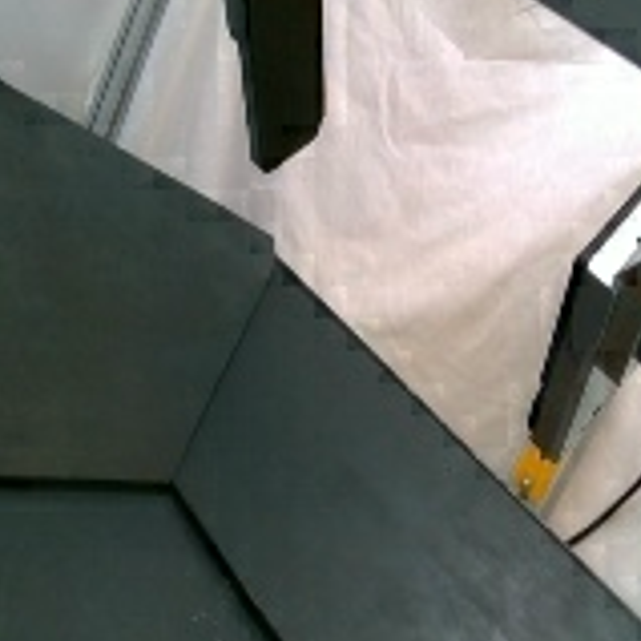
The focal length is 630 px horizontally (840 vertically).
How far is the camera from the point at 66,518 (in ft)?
1.414

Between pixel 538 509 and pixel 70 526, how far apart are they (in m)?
0.380

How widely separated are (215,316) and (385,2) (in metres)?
0.388

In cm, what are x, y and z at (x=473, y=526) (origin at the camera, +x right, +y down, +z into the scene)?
(12.2, 12.3, 48.7)

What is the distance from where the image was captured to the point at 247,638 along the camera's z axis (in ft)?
1.453

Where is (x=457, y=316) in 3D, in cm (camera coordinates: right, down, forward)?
(13.9, -0.3, 63.1)

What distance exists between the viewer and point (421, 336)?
64.7 centimetres

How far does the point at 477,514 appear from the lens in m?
0.492

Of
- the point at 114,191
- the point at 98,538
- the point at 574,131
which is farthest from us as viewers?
the point at 574,131

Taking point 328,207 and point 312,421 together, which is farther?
point 328,207

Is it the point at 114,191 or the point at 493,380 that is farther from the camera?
the point at 493,380

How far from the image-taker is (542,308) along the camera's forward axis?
0.585 metres

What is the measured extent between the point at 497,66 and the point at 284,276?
0.295 m

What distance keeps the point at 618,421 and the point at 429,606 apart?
23.5 centimetres

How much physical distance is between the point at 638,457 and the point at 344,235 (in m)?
0.363

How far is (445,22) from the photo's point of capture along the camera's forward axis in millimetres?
749

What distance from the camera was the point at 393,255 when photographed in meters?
0.695

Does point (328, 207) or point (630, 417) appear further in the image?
point (328, 207)

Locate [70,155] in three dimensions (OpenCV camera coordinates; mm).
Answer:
(-186, -92, 495)

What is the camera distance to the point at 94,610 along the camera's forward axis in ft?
1.252

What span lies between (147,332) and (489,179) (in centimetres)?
36.4

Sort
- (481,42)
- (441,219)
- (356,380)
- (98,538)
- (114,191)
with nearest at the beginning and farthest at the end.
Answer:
(98,538) → (114,191) → (356,380) → (441,219) → (481,42)

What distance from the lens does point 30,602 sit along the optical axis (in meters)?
0.359
